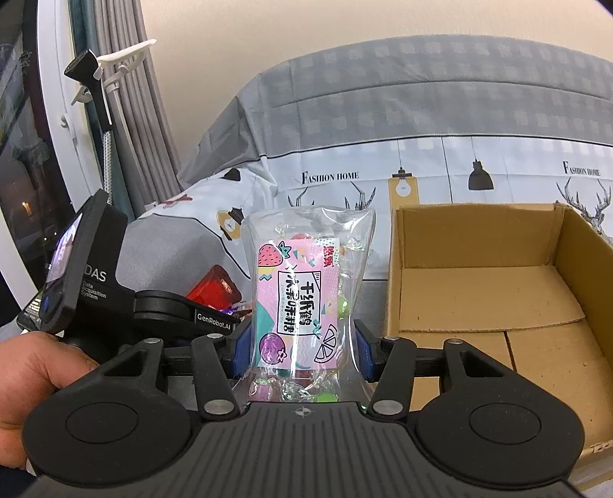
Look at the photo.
Q: Grasp planning: width of the pink label located at column 297, row 327? No need to be exact. Tell me briefly.
A: Roughly 3 cm.
Q: Determine the length of the pink label located at column 297, row 327. No need to be exact. Tell me briefly.
A: close to 5 cm
Q: When you look at this photo, can you tell me which of the two, the box located at column 518, row 280 or the pink label located at column 297, row 327, is positioned farther away from the camera that took it? Tell me briefly.
A: The box is deeper.
Q: From the box located at column 518, row 280, how far is the pink label located at column 297, row 327? No need to be exact. Tell me briefly.
A: approx 39 cm
